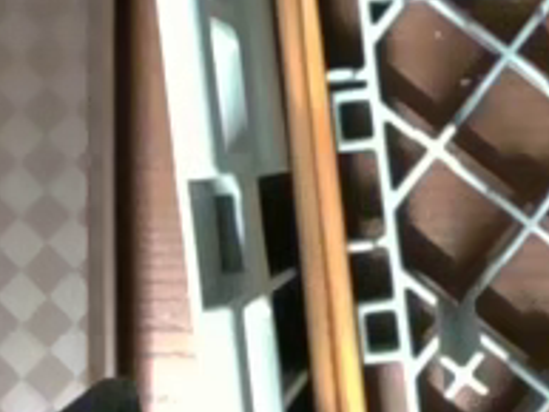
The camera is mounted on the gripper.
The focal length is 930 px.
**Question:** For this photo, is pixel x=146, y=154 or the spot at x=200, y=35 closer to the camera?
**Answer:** The spot at x=200, y=35.

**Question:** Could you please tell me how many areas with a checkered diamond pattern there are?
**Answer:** There is one area with a checkered diamond pattern, on the left.

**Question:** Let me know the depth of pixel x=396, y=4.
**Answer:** 28.5 centimeters.

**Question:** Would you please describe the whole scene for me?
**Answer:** A pale plastic piece with openings in it runs from top to bottom, with a long orange-brown strip beside it. To the right is a white lattice of crossing bars over a brown surface, and to the left is a grey and beige diamond-patterned area. The view is close up and rather blurry.

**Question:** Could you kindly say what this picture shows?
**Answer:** It is a blurry close-up of a pale plastic piece, an orange-brown strip and a white lattice over a brown surface, with a diamond-patterned area at the left.

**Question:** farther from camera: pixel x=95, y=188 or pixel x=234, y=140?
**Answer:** Pixel x=95, y=188.

